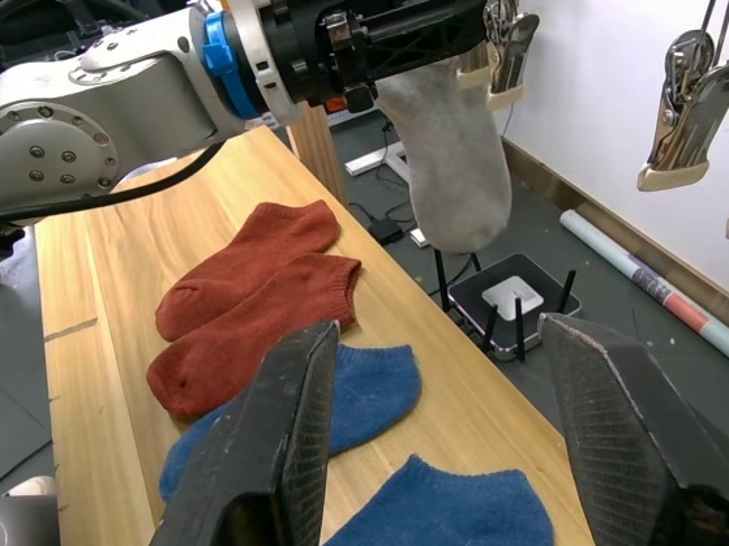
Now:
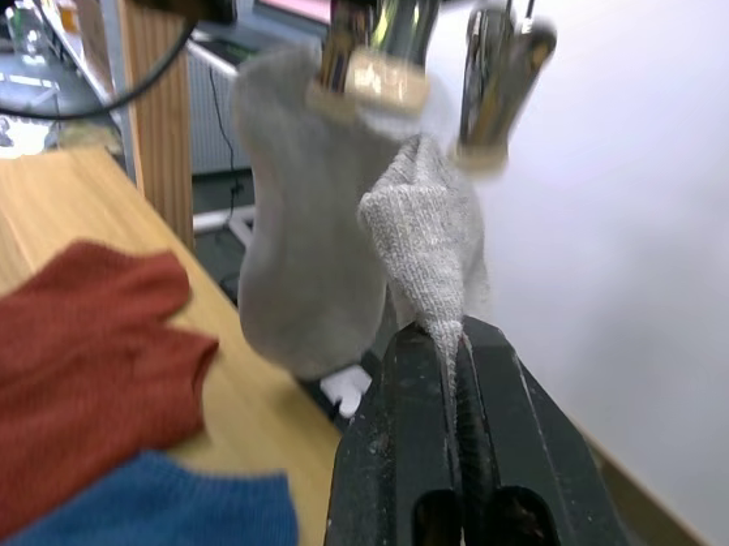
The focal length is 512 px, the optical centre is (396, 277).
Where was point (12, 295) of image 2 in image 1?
[228, 247]
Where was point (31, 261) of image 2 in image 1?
[236, 223]
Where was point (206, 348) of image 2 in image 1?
[353, 267]
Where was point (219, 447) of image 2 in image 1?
[366, 332]
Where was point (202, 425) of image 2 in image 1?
[354, 318]
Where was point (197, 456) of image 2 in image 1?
[352, 338]
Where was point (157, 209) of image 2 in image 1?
[309, 169]
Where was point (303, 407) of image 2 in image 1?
[423, 301]
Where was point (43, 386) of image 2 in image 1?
[256, 302]
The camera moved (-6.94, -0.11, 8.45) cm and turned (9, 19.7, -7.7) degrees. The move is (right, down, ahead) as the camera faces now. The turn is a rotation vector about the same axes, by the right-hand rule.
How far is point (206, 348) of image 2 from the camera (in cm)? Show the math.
In image 1: (353, 267)
Lens distortion: small
Corrected for the turn = (353, 267) rotated by (-9, -19.7, 7.7) degrees = (158, 332)
Disparity in x = 158 - 206 = -48 px
Pixels from centre = 158 - 396 = -238 px
Depth = (focal length * move right - pixels from centre * move ahead) / disparity = (512 * (-6.94) - (-238) * 8.45) / (-48) = (-3553.28 - (-2011.1)) / (-48) = -1542.18 / (-48) = 32.1 cm
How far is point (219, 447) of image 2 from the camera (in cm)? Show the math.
In image 1: (366, 332)
Lens distortion: small
Corrected for the turn = (366, 332) rotated by (-9, -19.7, 7.7) degrees = (160, 407)
Disparity in x = 160 - 219 = -59 px
Pixels from centre = 160 - 396 = -236 px
Depth = (focal length * move right - pixels from centre * move ahead) / disparity = (512 * (-6.94) - (-236) * 8.45) / (-59) = (-3553.28 - (-1994.2)) / (-59) = -1559.08 / (-59) = 26.4 cm
